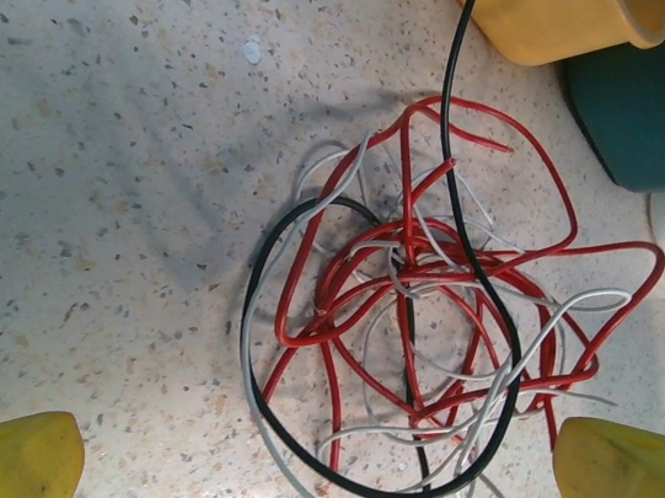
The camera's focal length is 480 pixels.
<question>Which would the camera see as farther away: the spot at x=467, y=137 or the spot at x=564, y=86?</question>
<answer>The spot at x=564, y=86.</answer>
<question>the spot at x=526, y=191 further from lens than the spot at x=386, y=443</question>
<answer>Yes.</answer>
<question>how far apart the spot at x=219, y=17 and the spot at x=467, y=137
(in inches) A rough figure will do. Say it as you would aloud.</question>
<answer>Five inches.</answer>
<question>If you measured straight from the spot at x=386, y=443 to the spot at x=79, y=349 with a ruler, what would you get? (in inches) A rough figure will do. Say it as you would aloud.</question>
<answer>Five inches.</answer>
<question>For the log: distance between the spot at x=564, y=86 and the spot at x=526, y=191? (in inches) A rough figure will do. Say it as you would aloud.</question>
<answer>Three inches.</answer>
